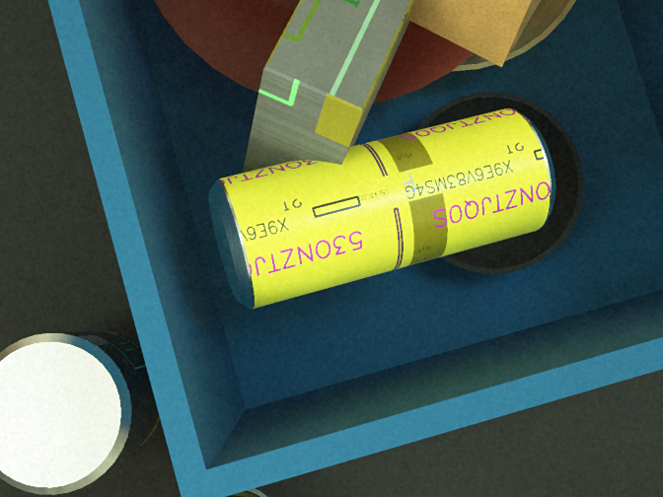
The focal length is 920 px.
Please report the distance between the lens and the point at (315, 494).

52.7 centimeters.

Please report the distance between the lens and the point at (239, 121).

54.0 centimeters.

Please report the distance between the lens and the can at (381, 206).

34.9 centimeters.

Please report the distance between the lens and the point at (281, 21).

48.5 centimeters.

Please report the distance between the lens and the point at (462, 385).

34.5 centimeters.

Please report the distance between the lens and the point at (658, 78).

52.8 centimeters.

